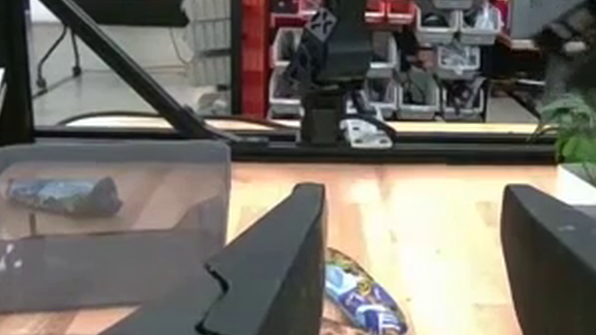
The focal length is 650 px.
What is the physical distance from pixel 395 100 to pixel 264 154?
1.647 m

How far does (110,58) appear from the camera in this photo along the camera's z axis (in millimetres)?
743

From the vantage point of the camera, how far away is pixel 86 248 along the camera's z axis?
46.0cm

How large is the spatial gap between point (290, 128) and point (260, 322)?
0.779 meters

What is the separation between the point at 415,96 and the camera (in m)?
2.406

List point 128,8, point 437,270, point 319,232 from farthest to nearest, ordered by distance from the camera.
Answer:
point 128,8 → point 437,270 → point 319,232

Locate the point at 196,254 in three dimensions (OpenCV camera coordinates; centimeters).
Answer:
(-7.1, 6.1, 47.6)

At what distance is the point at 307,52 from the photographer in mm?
729

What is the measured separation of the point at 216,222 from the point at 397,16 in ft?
6.215

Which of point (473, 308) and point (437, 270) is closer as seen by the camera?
point (473, 308)

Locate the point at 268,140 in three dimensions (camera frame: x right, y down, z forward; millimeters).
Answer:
(-34, -34, 789)

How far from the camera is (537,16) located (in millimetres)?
327

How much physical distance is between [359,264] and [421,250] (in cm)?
6.0

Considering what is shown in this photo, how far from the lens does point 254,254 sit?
0.078 metres

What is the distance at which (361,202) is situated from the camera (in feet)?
2.163

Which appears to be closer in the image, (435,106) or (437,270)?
(437,270)

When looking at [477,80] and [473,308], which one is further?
[477,80]

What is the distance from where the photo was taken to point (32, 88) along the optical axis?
30.70 inches

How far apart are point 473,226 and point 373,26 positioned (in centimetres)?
178.1

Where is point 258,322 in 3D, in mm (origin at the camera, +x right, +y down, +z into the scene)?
(-4, 14, 63)

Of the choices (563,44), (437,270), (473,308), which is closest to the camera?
(563,44)

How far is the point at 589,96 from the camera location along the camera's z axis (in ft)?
1.087

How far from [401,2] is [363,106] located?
5.184 feet
